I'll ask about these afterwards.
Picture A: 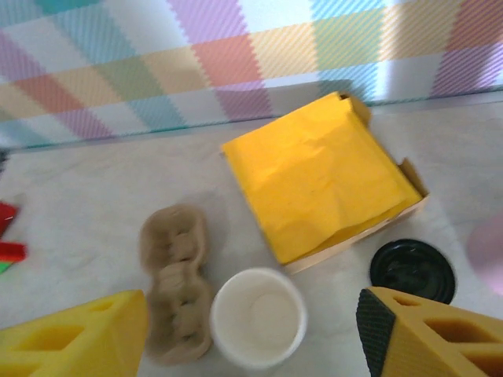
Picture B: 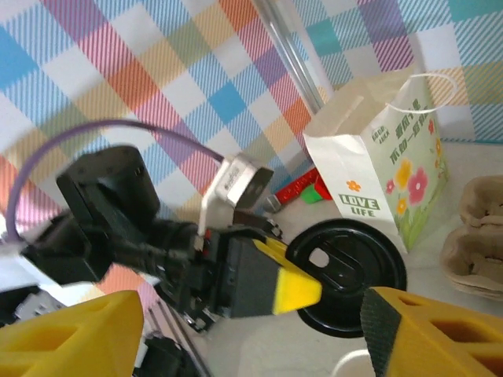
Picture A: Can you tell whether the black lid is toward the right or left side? right
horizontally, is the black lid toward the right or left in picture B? right
